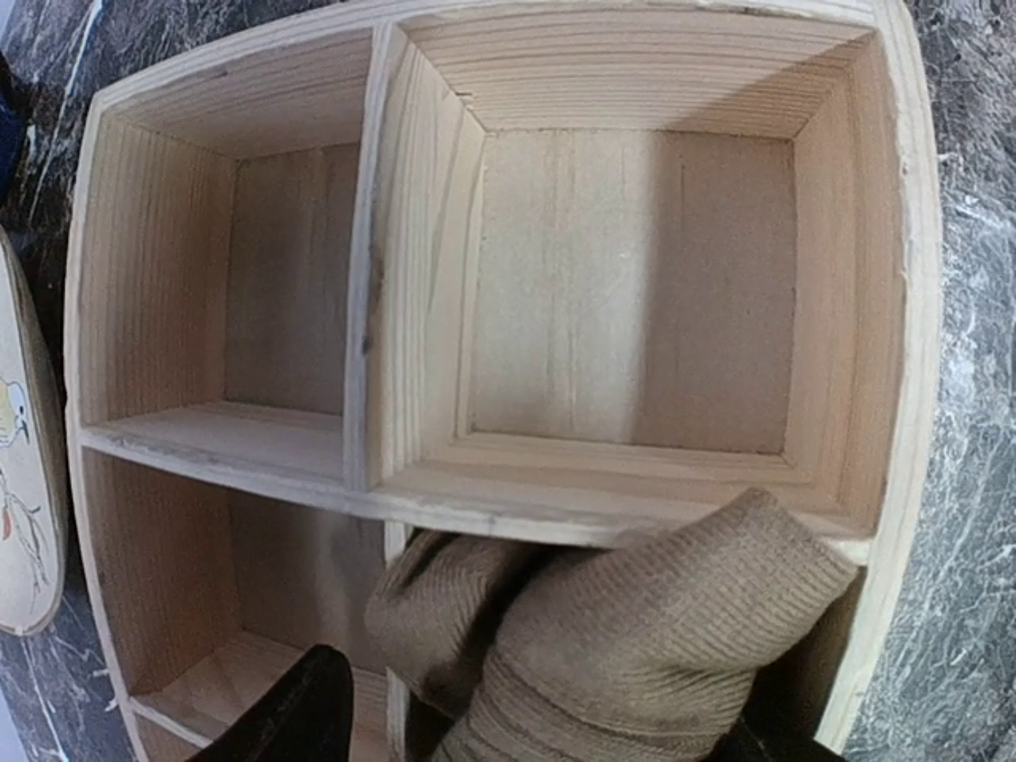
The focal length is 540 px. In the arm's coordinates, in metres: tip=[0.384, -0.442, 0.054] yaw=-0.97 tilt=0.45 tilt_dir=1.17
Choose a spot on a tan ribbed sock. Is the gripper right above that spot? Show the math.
Tan ribbed sock: pixel (626, 654)
Where the gripper would land: (506, 671)
Gap right in the image: about 0.022 m
Gap up in the image: about 0.023 m
Image right, in the arm's axes = (cos(yaw), sin(yaw)) = (cos(-0.97), sin(-0.97)) = (0.565, -0.825)
Image up, in the arm's axes = (-sin(yaw), cos(yaw)) = (0.825, 0.565)
Move = gap right * image right + gap up * image up = 0.022 * (0.565, -0.825) + 0.023 * (0.825, 0.565) = (0.031, -0.005) m
New position = tip + move = (0.384, -0.442) + (0.031, -0.005) = (0.415, -0.447) m
Distance to move = sqrt(0.031^2 + (-0.005)^2) = 0.031 m
Lined up (within 0.02 m)? 0.031 >= 0.02, so no
